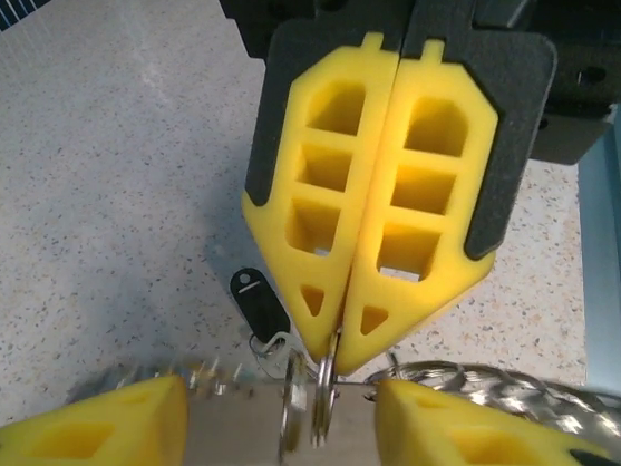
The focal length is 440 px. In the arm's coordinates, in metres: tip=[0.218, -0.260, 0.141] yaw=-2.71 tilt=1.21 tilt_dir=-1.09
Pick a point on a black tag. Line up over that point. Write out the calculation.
Black tag: at (255, 301)
Where the gripper would land: below the image
Gap right in the image: about -0.030 m
Gap up in the image: about 0.105 m
Image right, in the arm's axes = (cos(yaw), sin(yaw)) = (cos(-2.71), sin(-2.71)) = (-0.908, -0.418)
Image up, in the arm's axes = (-sin(yaw), cos(yaw)) = (0.418, -0.908)
Move = gap right * image right + gap up * image up = -0.030 * (-0.908, -0.418) + 0.105 * (0.418, -0.908) = (0.071, -0.083) m
New position = tip + move = (0.218, -0.260) + (0.071, -0.083) = (0.289, -0.343) m
Distance to move = sqrt(0.071^2 + (-0.083)^2) = 0.109 m
Lined up before the move (within 0.02 m)? 0.109 >= 0.02, so no
